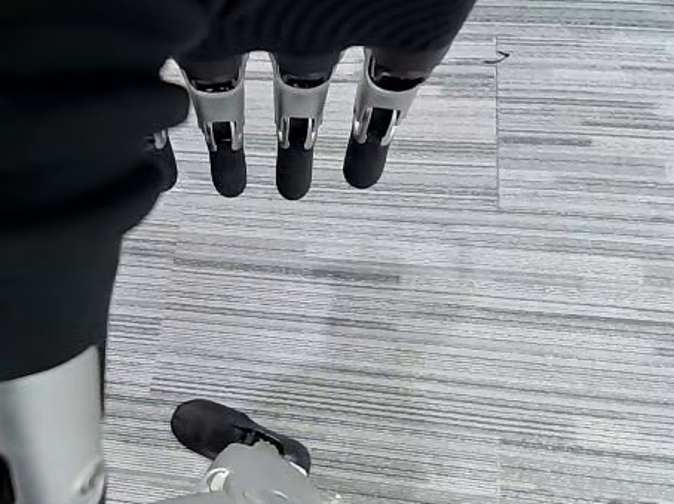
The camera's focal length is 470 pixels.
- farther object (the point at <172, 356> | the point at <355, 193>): point at <355, 193>
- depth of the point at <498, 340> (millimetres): 638
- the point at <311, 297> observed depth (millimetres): 640
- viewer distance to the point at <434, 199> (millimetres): 702
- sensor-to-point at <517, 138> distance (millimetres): 743
